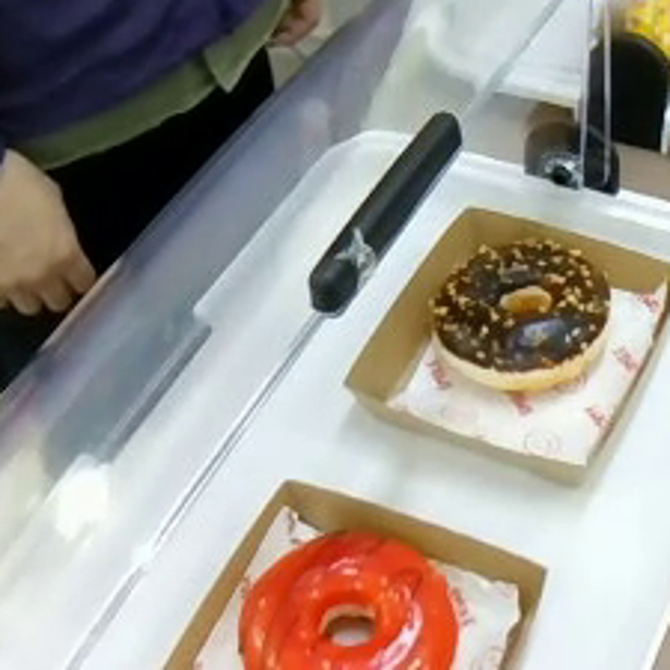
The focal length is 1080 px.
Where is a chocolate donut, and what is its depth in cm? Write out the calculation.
Location: (522, 311)
Edge pixels: (433, 315), (608, 315)
Size in the image = 608 − 433 = 175 px
True size ≈ 9.0 cm
Distance from the camera = focal length × true size / size in the image = 1080 × 9.0 / 175 = 55.5 cm
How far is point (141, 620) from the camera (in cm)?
47.2
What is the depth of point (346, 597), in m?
0.445
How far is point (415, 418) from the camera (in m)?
0.512
